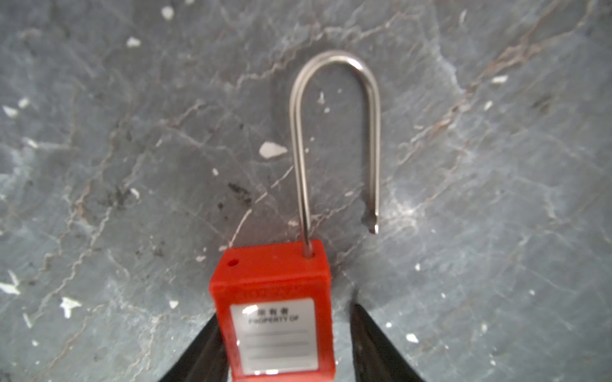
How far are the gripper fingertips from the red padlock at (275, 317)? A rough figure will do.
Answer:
The Euclidean distance from the gripper fingertips to the red padlock at (275, 317) is 0.03 m.
